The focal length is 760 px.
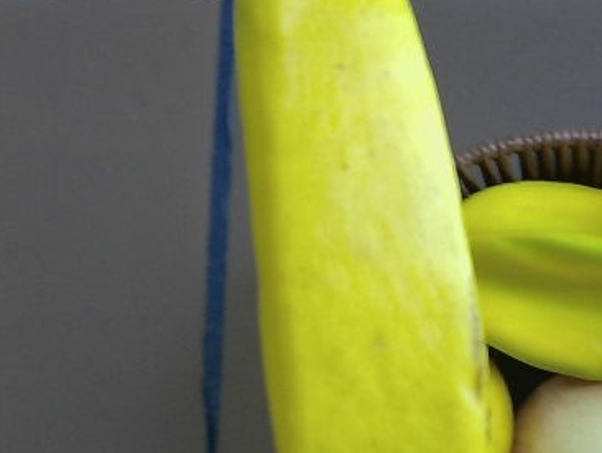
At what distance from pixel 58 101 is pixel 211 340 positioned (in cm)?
14.1

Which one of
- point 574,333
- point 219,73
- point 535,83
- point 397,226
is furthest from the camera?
point 219,73

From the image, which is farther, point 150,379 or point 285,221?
point 150,379

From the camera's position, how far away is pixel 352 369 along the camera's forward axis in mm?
113

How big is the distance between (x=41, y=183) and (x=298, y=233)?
29.6 cm

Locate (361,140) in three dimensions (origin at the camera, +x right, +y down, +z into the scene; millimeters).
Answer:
(9, -13, 115)

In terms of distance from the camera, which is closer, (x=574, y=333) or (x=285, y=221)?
(x=285, y=221)

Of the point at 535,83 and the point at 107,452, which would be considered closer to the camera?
the point at 535,83

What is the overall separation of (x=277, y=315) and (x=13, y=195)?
30.3 centimetres

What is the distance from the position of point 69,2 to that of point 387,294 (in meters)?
0.32

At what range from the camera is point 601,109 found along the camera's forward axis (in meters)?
0.32

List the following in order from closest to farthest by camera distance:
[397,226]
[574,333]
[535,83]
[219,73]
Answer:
[397,226] < [574,333] < [535,83] < [219,73]

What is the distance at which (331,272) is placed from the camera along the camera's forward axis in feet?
0.37

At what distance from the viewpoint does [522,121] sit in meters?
0.33

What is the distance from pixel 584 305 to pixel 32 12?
29.5 cm

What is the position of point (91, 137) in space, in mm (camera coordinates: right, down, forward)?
(-103, -44, 374)

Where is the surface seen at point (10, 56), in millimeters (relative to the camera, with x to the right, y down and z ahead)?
(-146, -86, 384)

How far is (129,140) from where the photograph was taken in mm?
370

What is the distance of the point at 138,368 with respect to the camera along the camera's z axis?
36.8 centimetres

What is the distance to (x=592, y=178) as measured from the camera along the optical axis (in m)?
0.29

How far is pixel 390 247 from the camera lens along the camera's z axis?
0.11m

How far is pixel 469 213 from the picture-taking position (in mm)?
280

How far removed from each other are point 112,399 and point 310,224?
286 mm
